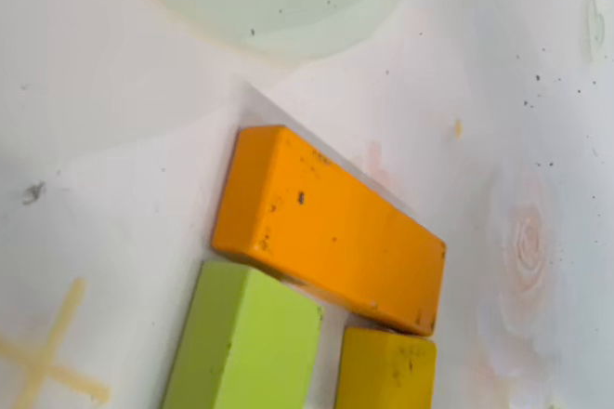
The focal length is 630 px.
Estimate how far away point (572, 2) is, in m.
0.336
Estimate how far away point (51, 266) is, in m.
0.114
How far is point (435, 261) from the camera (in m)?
0.189
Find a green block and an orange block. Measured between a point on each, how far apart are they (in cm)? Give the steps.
Green block: pixel (240, 378), depth ~ 12.9 cm
Orange block: pixel (307, 223), depth ~ 14.6 cm
Difference across the image ~ 3.3 cm
Depth difference = 14.6 - 12.9 = 1.7 cm
Total distance = sqrt(difference across the image**2 + depth difference**2) = sqrt(3.3**2 + 1.7**2) = 3.7 cm
